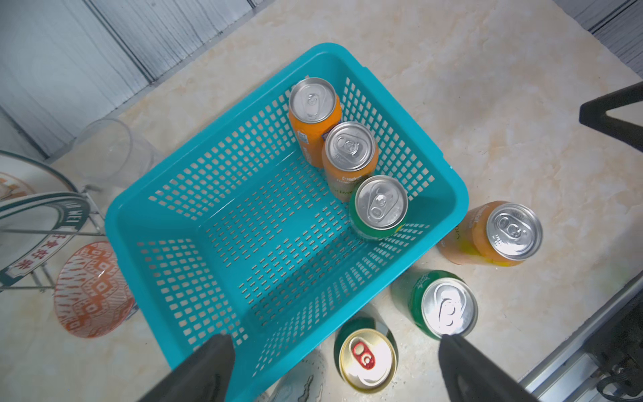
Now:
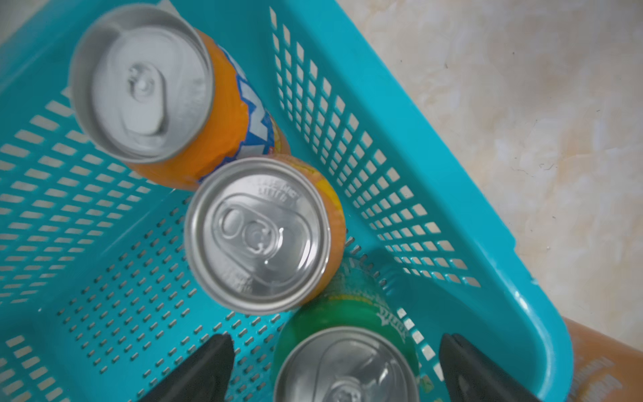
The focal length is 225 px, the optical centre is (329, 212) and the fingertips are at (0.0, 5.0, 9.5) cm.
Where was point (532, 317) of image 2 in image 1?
[450, 181]
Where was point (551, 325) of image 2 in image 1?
[458, 184]
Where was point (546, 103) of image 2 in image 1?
[479, 120]
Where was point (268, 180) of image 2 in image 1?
[353, 129]
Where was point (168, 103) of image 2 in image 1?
[320, 105]
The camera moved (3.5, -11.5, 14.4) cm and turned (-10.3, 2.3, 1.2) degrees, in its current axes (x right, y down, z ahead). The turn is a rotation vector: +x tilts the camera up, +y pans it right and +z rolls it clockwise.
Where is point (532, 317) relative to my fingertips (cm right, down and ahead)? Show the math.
Match in image 1: (450, 181)
Lens distortion: small
With the camera's turn undone = (450, 181) rotated by (10.3, -2.3, -1.2) degrees = (442, 137)
Shift in y = 137 - 317 = -180 px
Pixels from centre = 137 - 212 = -75 px
Depth = (focal length × move down - pixels from centre × move ahead) / shift = (225 × (-11.5) - (-75) × 14.4) / (-180) = (-2587.5 - (-1080)) / (-180) = -1507.5 / (-180) = 8.4 cm
Right of the camera ≈ 7.6 cm
Down from the camera ≈ 3.6 cm
From the fingertips = (right, down, depth) - fingertips = (7.6, 3.6, 8.4) - (0.0, 5.0, 9.5) = (7.6, -1.4, -1.1) cm
Would the fingertips close on that exact spot? no
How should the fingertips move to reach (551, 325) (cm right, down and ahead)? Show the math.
Match in image 1: (458, 184)
Lens distortion: small
With the camera's turn undone = (458, 184) rotated by (10.3, -2.3, -1.2) degrees = (450, 140)
Shift in y = 140 - 325 = -185 px
Pixels from centre = 140 - 212 = -72 px
Depth = (focal length × move down - pixels from centre × move ahead) / shift = (225 × (-11.5) - (-72) × 14.4) / (-185) = (-2587.5 - (-1036.8)) / (-185) = -1550.7 / (-185) = 8.4 cm
Right of the camera ≈ 8.3 cm
Down from the camera ≈ 3.9 cm
From the fingertips = (right, down, depth) - fingertips = (8.3, 3.9, 8.4) - (0.0, 5.0, 9.5) = (8.3, -1.1, -1.1) cm
Would the fingertips close on that exact spot? no
